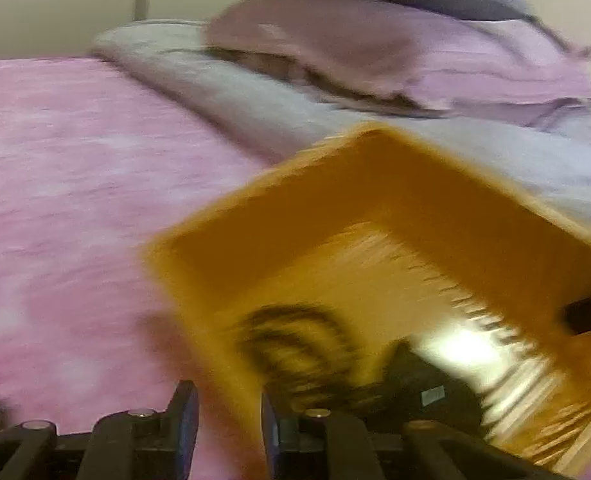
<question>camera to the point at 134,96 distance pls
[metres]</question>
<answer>0.810 metres</answer>
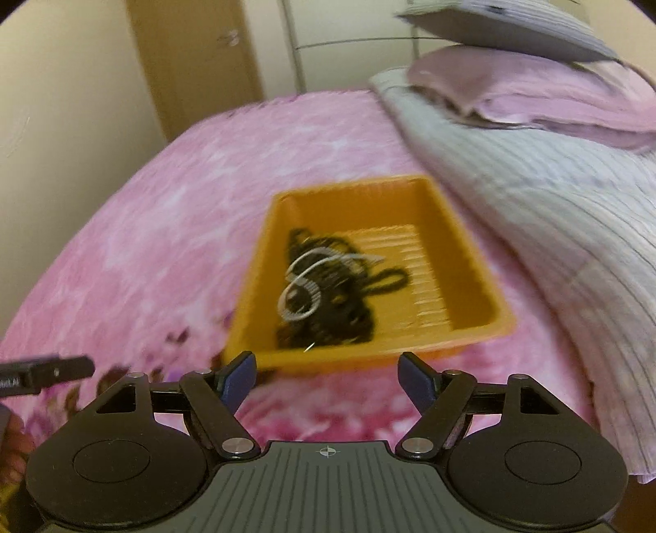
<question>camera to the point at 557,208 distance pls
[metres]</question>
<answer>0.217 metres</answer>
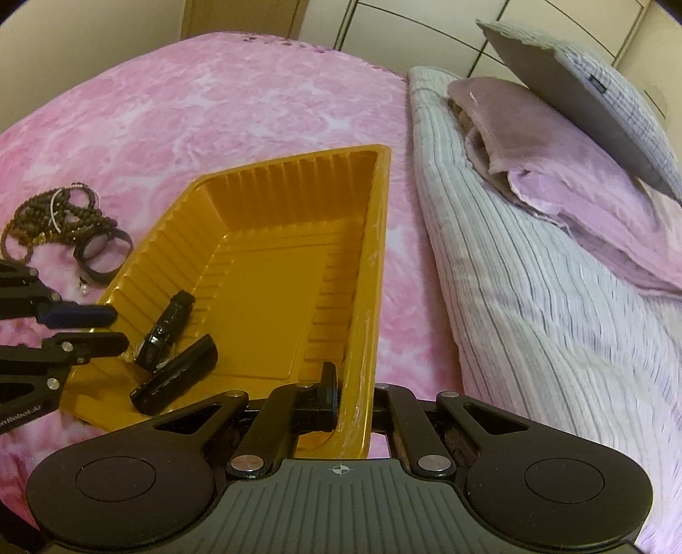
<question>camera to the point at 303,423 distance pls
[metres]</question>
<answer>0.086 metres</answer>
